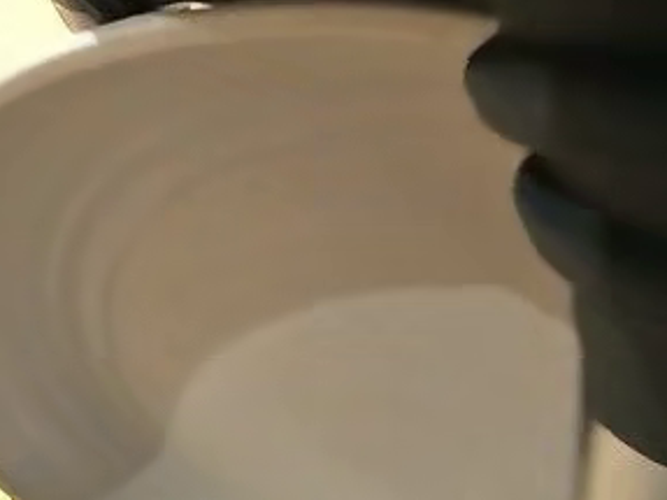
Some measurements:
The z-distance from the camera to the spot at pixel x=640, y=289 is 6.3cm.
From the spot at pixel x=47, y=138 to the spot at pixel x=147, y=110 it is 1.6cm.
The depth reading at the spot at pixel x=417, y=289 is 15.2cm.
